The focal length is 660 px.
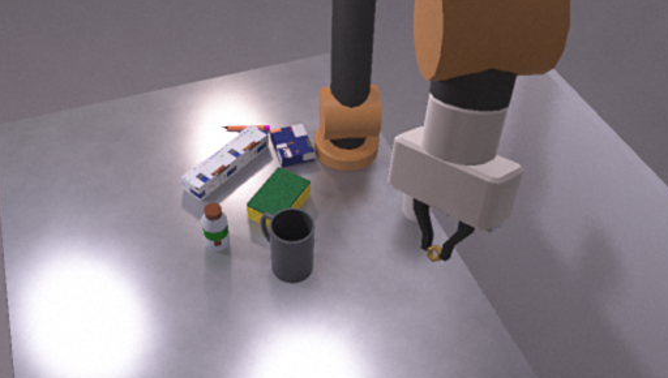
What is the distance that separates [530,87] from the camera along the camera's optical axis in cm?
141.4

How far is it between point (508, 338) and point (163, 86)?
1991 millimetres

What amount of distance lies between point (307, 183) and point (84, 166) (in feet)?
1.470

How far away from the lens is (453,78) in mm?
590

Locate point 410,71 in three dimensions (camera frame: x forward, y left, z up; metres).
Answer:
(2.799, -0.317, 0.493)

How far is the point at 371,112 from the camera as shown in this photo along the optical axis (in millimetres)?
1225

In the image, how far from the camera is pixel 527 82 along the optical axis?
4.651 feet

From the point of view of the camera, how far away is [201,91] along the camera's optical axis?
1.443 m

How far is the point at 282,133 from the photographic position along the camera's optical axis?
1325 mm

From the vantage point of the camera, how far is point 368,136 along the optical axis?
1267mm

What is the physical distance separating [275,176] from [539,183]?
60.5 centimetres

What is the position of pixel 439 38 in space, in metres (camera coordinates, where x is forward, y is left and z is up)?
(0.555, -0.086, 0.124)

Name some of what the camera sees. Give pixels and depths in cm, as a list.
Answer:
- box [225,162]: 125.1 cm
- bottle [215,227]: 110.7 cm
- mug [290,254]: 105.5 cm

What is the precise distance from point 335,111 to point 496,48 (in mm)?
672

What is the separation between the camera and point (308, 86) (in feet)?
4.819
